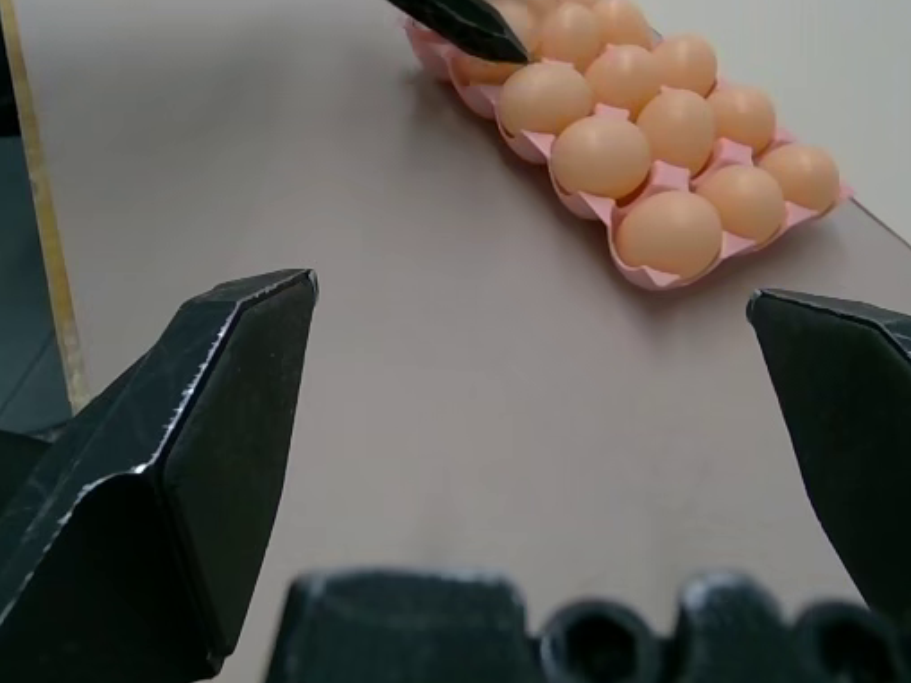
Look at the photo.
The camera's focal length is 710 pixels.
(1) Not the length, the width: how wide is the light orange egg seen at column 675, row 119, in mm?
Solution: Probably around 36 mm.
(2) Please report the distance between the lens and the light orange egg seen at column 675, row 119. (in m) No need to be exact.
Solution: Close to 0.33 m.
